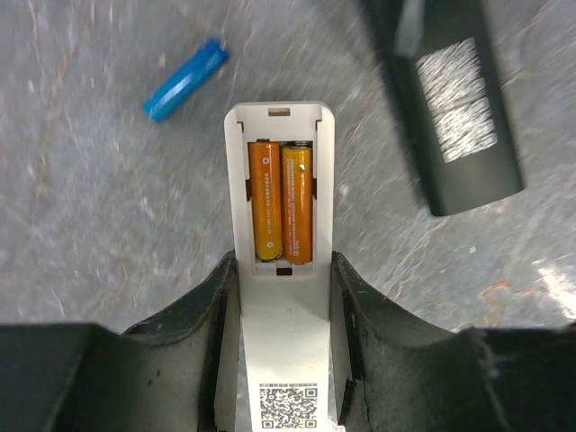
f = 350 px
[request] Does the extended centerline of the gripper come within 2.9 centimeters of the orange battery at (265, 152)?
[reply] no
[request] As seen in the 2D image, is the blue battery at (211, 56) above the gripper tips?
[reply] yes
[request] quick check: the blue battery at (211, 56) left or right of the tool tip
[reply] left
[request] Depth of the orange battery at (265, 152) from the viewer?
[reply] about 11.8 centimeters
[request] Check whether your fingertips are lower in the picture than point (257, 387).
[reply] no
